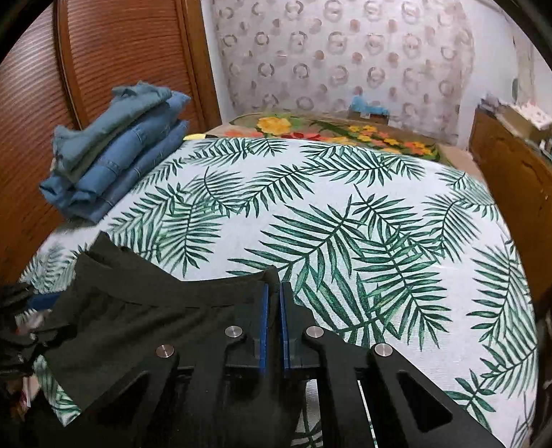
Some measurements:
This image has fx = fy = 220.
- the point at (x=218, y=236) or the point at (x=408, y=93) nearer to camera
- It looks like the point at (x=218, y=236) is nearer.
- Tell me the distance between the camera and the point at (x=132, y=133).
- The point at (x=132, y=133) sits about 0.267 m away.
- What is the true 3D distance from the point at (x=440, y=153) to the point at (x=310, y=332)?
- It's about 1.229 m.
- Which has the larger depth value, the point at (x=440, y=153) or the point at (x=320, y=276)?
- The point at (x=440, y=153) sits farther back.
- is the point at (x=310, y=332) behind the point at (x=103, y=315) depth-wise
Reply YES or NO.
- NO
- Tell me the distance between the point at (x=218, y=236) and the point at (x=320, y=276).
- It comes to 0.099 m.
